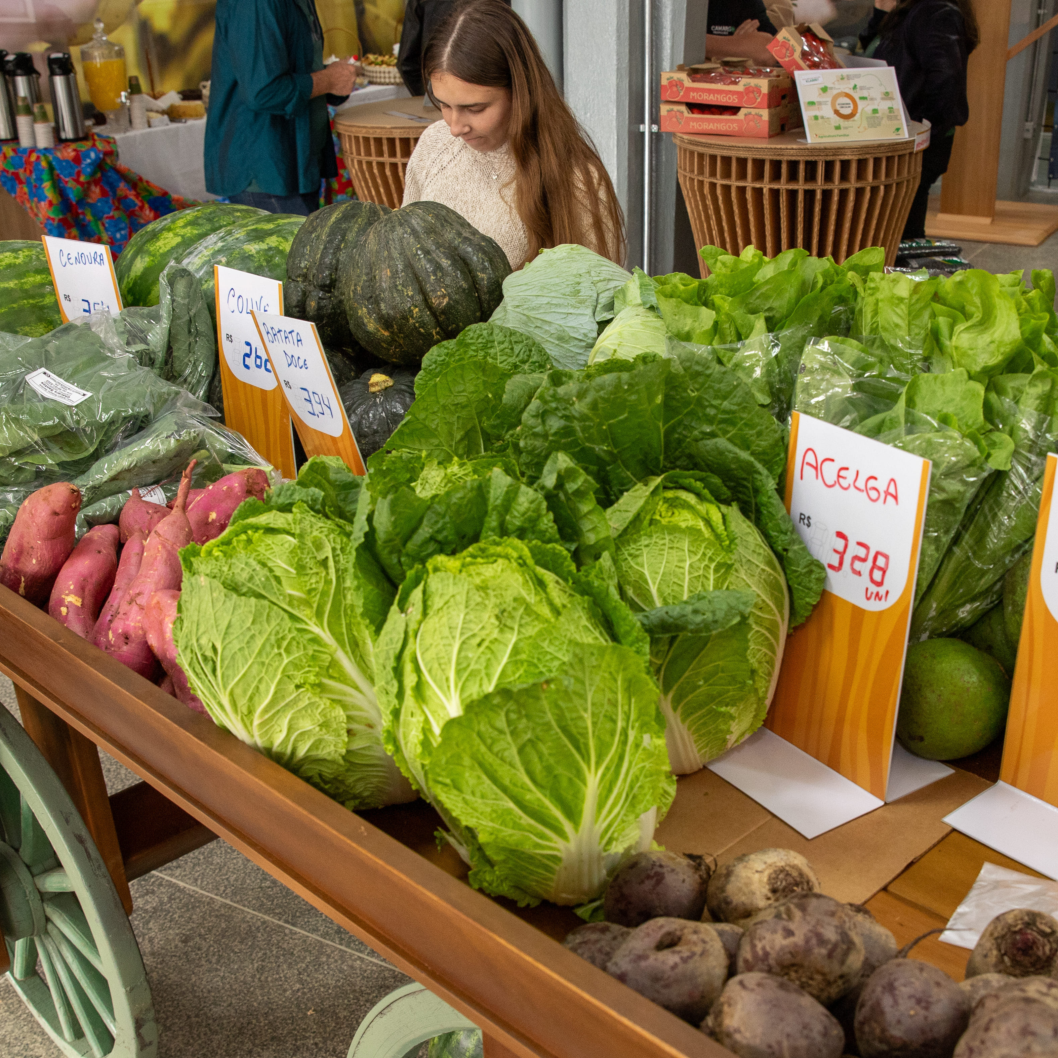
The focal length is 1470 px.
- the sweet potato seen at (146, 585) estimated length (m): 0.2
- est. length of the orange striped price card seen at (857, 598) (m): 0.3
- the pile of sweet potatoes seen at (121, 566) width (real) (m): 0.3
